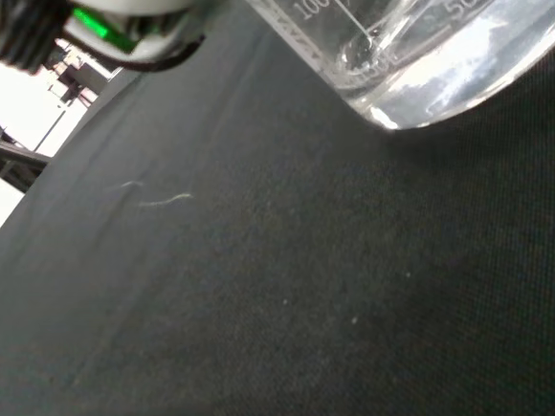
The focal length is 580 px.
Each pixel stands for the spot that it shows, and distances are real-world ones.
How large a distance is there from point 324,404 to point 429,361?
0.069ft

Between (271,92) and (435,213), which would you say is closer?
(435,213)

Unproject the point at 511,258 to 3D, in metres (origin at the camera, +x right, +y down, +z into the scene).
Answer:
(0.036, 0.008, 0.090)

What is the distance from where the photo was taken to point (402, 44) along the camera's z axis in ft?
0.377

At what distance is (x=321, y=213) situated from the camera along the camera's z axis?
14.1cm

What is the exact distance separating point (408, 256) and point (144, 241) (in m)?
0.145

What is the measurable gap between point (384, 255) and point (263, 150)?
9.2 centimetres

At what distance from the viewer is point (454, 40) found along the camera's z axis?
0.112m

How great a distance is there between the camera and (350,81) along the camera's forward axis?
0.124 metres

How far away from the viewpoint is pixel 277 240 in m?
0.148

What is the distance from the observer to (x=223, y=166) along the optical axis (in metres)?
0.216

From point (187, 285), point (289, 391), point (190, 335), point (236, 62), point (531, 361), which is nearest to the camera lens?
point (531, 361)

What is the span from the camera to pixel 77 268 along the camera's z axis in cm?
28.0

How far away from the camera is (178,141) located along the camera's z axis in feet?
0.962

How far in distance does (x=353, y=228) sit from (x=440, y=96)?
0.033m

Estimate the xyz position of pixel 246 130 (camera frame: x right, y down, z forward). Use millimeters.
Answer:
(-12, -30, 223)

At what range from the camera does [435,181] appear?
116 millimetres

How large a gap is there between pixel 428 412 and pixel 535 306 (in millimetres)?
21

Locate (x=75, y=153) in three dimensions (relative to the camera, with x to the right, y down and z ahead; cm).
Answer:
(-19.4, -5.3, 56.4)

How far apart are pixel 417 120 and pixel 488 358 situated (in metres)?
0.058

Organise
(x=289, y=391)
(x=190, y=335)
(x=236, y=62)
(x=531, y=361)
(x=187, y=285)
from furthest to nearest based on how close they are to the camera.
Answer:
1. (x=236, y=62)
2. (x=187, y=285)
3. (x=190, y=335)
4. (x=289, y=391)
5. (x=531, y=361)

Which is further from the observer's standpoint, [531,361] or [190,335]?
[190,335]

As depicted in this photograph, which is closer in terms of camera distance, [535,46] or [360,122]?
[535,46]
